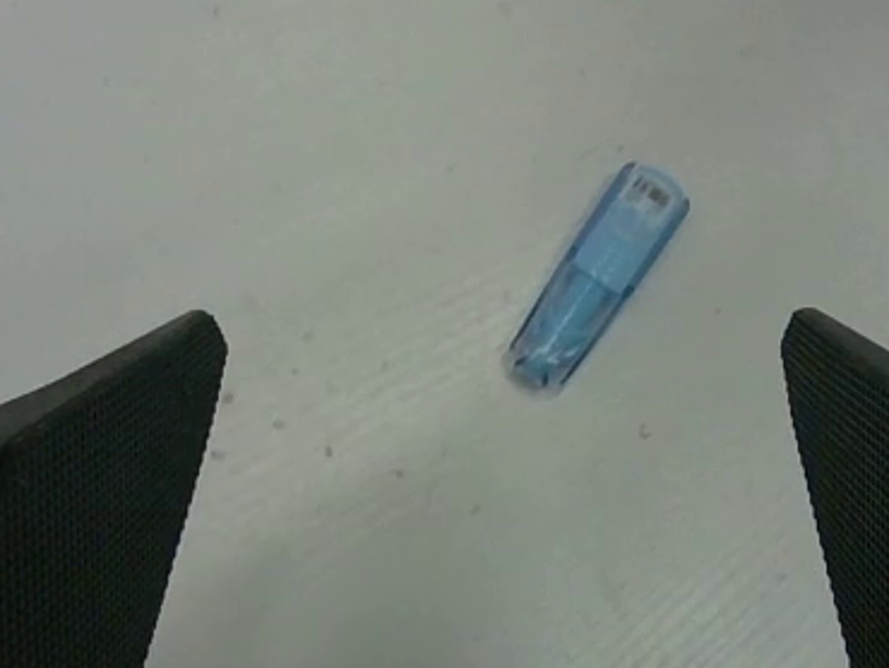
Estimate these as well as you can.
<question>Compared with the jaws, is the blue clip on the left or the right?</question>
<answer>right</answer>
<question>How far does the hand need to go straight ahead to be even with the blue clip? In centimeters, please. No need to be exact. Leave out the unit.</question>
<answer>10</answer>
